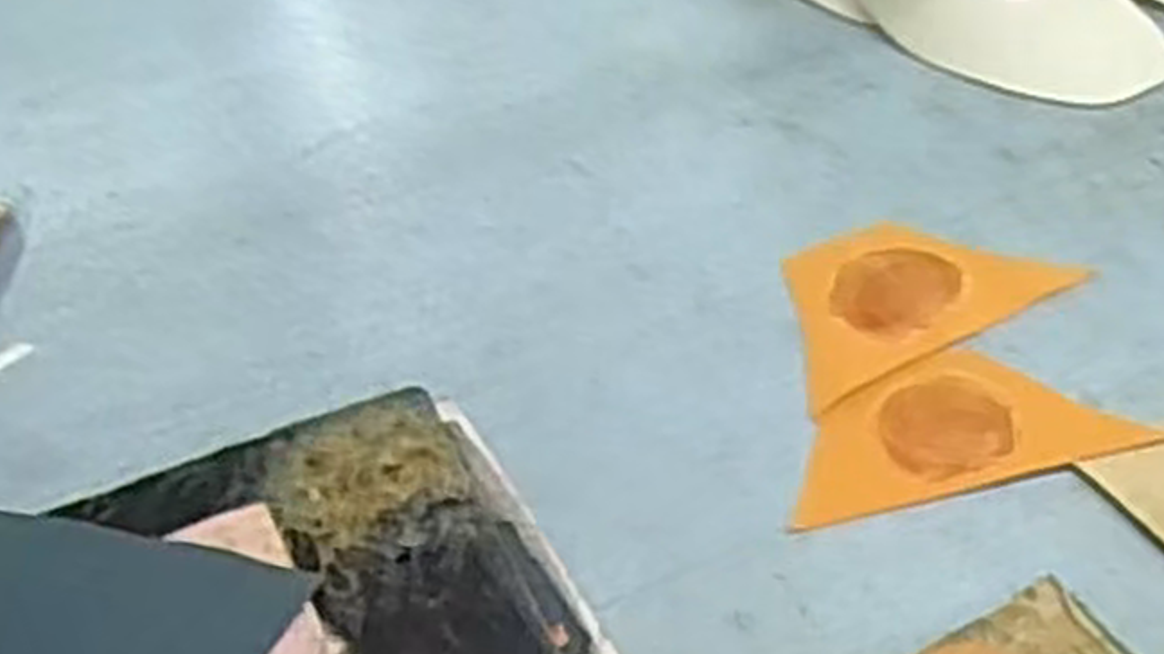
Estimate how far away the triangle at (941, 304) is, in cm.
63.7
